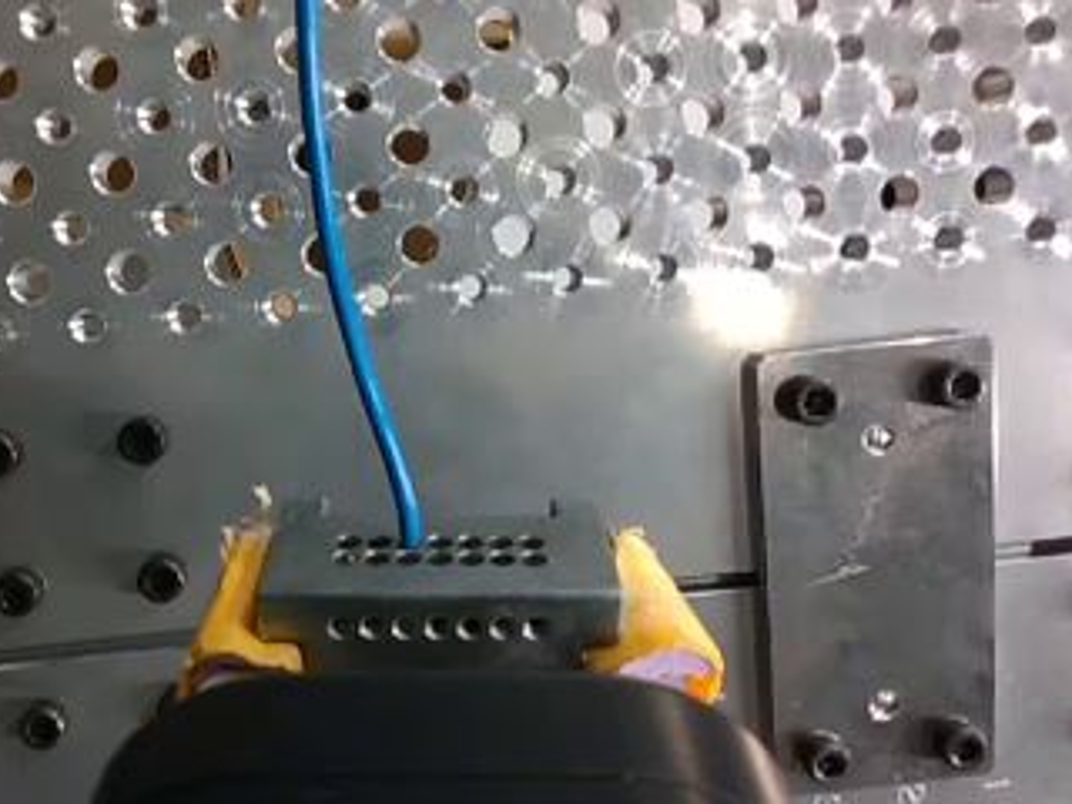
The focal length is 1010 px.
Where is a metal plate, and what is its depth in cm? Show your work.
Location: (869, 554)
Opposite edges: (756, 567), (993, 559)
Apparent span = √((993 − 756)² + (567 − 559)²) = 237 px
Physical span ≈ 5.1 cm
Distance = focal length × physical span ÷ apparent span = 1010 × 5.1 ÷ 237 = 21.7 cm
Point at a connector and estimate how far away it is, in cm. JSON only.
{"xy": [437, 581], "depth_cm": 11.2}
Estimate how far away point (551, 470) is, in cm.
21.7
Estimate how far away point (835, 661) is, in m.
0.223
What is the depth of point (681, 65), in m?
0.204
